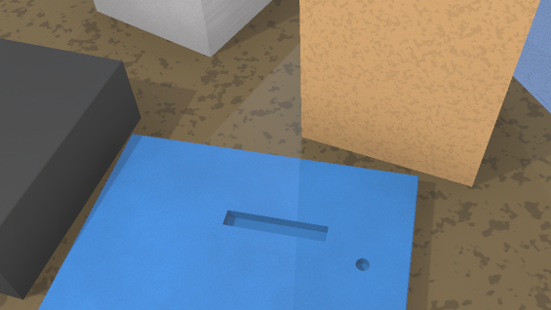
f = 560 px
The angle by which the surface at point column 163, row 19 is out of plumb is 0°.
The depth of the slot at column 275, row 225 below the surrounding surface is 0.6 centimeters.
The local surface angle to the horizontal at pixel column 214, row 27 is 90°.
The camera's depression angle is 49°.
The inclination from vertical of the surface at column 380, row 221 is 90°.
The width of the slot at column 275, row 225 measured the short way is 0.9 centimeters.
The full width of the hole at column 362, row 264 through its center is 0.6 centimeters.
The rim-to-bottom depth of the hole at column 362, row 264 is 0.4 centimeters.
